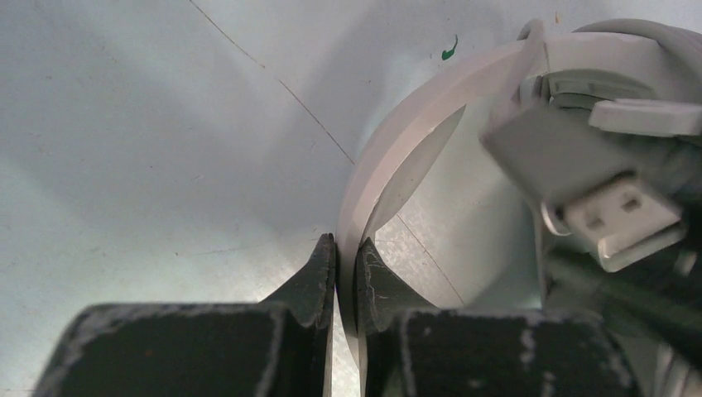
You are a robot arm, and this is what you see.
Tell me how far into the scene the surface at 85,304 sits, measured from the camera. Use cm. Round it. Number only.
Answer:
14
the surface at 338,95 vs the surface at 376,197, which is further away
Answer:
surface at 338,95
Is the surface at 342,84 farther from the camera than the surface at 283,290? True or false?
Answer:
true
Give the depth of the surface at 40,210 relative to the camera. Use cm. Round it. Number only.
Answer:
13
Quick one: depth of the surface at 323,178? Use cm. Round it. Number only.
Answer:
16
